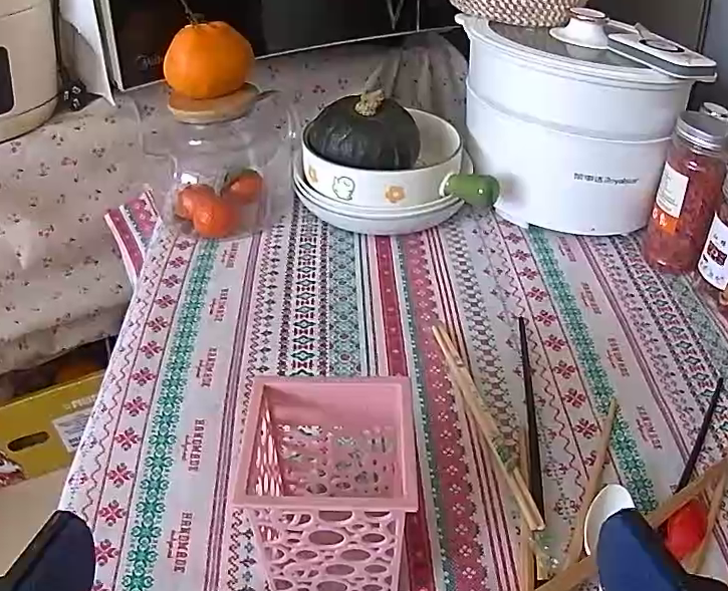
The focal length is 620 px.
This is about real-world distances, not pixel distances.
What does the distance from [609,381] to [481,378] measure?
0.10 meters

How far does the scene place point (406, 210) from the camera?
21.45 inches

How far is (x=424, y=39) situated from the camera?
79.9 cm

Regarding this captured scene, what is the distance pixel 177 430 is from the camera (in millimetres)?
394

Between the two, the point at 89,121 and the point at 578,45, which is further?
the point at 89,121

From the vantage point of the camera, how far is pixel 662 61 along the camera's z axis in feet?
1.49

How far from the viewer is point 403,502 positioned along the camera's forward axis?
0.794 feet

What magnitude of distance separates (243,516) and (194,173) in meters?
0.33

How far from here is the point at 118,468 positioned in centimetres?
37.0

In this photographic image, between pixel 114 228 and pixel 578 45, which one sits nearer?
pixel 578 45

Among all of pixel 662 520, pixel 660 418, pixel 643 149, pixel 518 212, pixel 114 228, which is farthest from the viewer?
pixel 114 228

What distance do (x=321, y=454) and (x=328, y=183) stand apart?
286mm

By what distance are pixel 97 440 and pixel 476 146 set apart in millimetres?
435

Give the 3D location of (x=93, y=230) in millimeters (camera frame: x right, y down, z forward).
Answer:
(-309, -79, 664)

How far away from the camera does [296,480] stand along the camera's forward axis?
0.34m

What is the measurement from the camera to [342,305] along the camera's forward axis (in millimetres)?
499

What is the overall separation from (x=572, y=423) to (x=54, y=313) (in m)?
0.57

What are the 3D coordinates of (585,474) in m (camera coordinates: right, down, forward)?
(0.144, 0.113, 0.369)

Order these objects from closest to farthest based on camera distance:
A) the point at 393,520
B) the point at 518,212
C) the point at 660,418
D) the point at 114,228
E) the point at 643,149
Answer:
1. the point at 393,520
2. the point at 660,418
3. the point at 643,149
4. the point at 518,212
5. the point at 114,228

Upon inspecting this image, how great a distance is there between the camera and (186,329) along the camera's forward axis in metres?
0.47

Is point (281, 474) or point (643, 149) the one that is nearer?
point (281, 474)

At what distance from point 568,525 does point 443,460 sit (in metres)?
0.09

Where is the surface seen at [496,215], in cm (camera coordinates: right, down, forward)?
(13.4, -8.2, 61.3)
